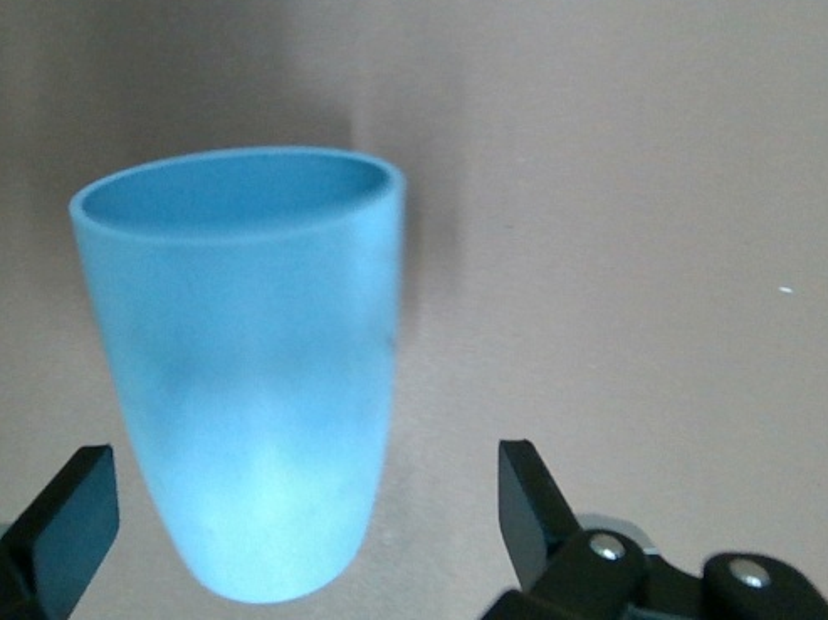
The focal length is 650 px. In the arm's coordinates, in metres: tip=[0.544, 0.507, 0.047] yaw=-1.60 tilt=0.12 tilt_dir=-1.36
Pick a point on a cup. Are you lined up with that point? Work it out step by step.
Cup: pixel (246, 377)
Going straight down, the gripper lands at: (309, 456)
Gap right in the image ~ -0.014 m
Gap up in the image ~ 0.030 m
Image right, in the arm's axes = (cos(yaw), sin(yaw)) = (cos(-1.60), sin(-1.60)) = (-0.029, -1.000)
Image up, in the arm's axes = (-sin(yaw), cos(yaw)) = (1.000, -0.029)
Move = gap right * image right + gap up * image up = -0.014 * (-0.029, -1.000) + 0.030 * (1.000, -0.029) = (0.030, 0.013) m
Goal = tip + move = (0.544, 0.507) + (0.030, 0.013) = (0.574, 0.520) m
Distance to move = sqrt(0.030**2 + 0.013**2) = 0.033 m
Lined up (within 0.02 m)? 0.033 >= 0.02, so no
